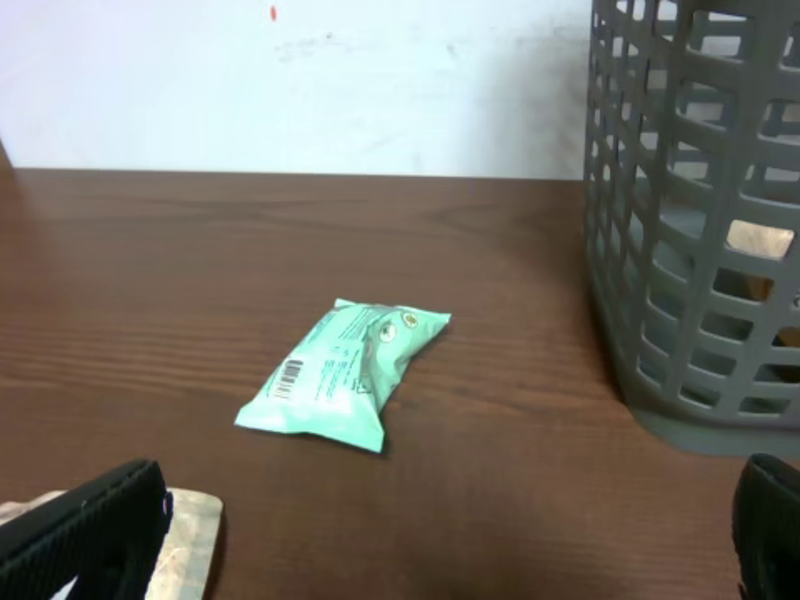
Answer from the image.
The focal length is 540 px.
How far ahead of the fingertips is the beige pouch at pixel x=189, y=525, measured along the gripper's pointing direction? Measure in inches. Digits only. 4.3
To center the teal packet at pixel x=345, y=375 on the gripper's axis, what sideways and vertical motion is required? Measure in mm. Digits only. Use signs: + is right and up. -41, -94
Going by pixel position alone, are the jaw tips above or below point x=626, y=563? above
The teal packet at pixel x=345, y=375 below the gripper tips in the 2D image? no
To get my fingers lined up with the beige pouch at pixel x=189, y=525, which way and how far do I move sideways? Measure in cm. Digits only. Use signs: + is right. -10.9
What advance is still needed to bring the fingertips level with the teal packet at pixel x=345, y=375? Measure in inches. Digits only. 6.9
